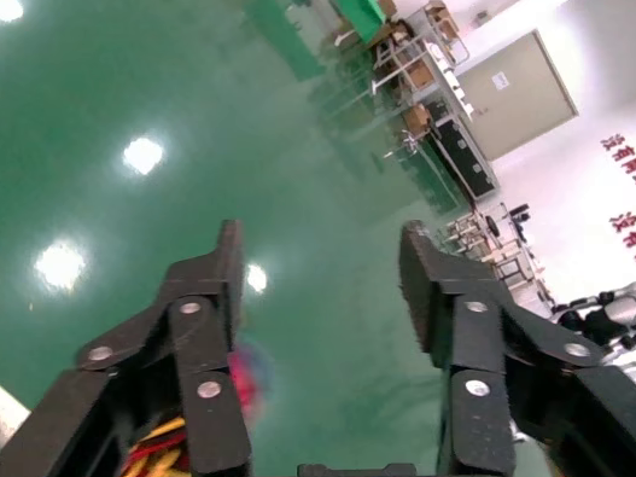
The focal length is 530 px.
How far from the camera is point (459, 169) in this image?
294.11 inches

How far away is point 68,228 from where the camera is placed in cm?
154.6

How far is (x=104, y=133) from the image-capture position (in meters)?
1.903

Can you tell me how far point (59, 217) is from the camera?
5.054 ft

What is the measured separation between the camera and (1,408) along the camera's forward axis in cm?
33.1

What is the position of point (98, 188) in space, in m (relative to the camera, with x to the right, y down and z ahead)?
(-0.747, -0.168, 1.744)

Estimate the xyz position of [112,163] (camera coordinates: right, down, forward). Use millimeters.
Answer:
(-747, -272, 1867)

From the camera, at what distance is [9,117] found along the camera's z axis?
1.546m

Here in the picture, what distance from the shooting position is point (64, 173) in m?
1.636

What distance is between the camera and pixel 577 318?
4328 mm

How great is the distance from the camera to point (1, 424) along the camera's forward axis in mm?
329
